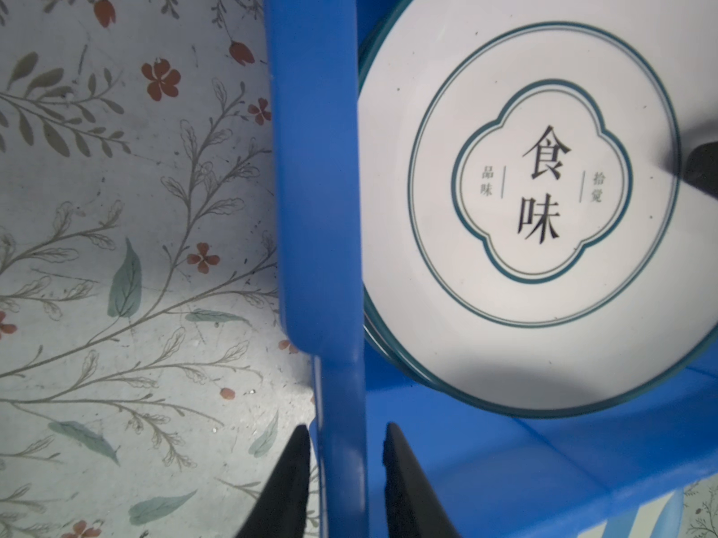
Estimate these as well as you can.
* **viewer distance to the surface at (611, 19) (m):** 0.142
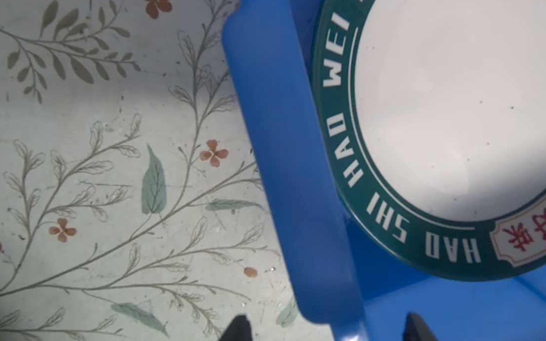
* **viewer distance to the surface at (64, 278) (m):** 0.208
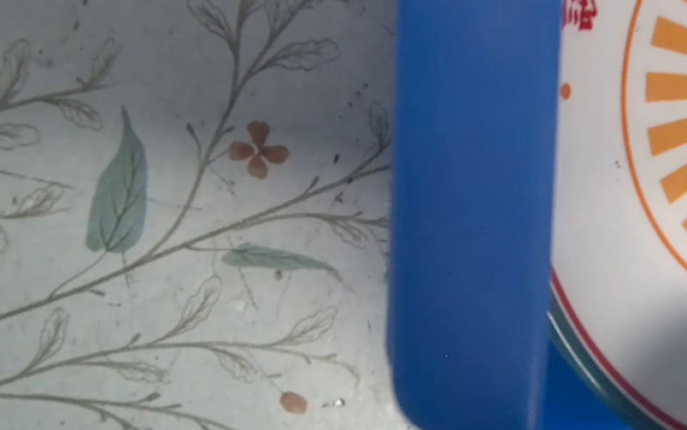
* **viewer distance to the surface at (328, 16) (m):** 0.157
